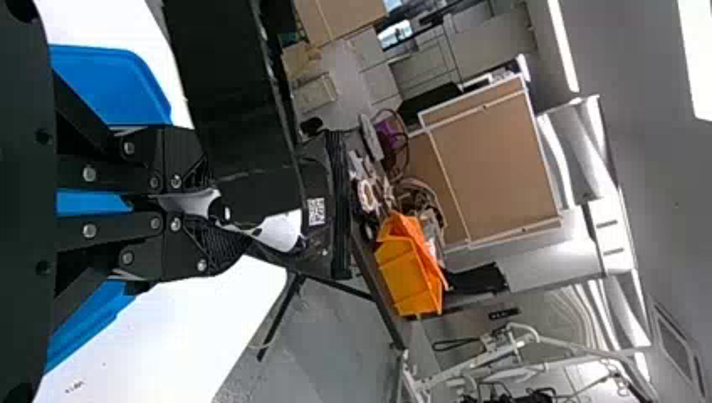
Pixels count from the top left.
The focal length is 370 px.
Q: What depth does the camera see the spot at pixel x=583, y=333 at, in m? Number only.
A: 4.299
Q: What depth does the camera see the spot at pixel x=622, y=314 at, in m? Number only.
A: 4.193
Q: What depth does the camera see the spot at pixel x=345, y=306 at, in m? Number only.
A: 2.578
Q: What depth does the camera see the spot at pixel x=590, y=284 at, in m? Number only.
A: 4.224
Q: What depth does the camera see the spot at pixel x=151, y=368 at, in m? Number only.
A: 0.395
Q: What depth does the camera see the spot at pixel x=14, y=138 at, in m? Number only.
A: 0.079
